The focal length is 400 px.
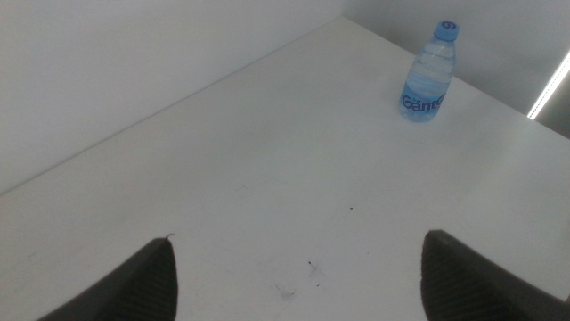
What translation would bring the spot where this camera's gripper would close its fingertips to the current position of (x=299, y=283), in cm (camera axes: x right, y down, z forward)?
(1.4, 11.8, 37.6)

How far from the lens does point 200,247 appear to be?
1.736 feet

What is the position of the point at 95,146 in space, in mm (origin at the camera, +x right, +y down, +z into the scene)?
(-303, -23, 649)

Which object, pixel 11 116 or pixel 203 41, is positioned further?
pixel 203 41

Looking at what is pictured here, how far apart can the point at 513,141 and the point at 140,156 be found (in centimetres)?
59.7

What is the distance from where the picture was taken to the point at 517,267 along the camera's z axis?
513mm

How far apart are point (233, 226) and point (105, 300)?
473 mm

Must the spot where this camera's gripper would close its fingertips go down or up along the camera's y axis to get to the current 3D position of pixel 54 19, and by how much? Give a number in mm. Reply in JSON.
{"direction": "up", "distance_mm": 203}

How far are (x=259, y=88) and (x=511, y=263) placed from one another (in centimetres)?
48.6

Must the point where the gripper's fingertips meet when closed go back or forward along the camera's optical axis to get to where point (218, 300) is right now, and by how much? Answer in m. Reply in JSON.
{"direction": "forward", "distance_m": 0.363}

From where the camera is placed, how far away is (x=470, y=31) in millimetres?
851

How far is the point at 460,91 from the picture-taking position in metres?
0.730

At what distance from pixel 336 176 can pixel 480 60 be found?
1.617 feet

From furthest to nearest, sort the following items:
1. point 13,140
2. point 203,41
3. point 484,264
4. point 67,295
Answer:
1. point 203,41
2. point 13,140
3. point 67,295
4. point 484,264

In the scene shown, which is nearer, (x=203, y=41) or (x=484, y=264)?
(x=484, y=264)

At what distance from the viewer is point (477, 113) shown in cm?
69.2

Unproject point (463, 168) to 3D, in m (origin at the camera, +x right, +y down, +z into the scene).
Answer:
(0.271, 0.010, 0.615)

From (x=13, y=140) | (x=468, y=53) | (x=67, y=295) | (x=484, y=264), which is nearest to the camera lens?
(x=484, y=264)

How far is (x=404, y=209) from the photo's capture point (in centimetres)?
56.5

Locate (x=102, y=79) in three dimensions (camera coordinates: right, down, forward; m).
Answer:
(-0.263, -0.118, 0.586)

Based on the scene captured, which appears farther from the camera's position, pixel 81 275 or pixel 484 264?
pixel 81 275

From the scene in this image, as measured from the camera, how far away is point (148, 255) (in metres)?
0.103

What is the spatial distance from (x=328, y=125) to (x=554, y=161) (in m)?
0.353

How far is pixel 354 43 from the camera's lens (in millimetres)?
831

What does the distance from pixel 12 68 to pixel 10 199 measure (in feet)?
0.659

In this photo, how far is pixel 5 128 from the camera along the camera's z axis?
52.8 centimetres

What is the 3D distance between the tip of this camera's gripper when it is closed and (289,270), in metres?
0.402
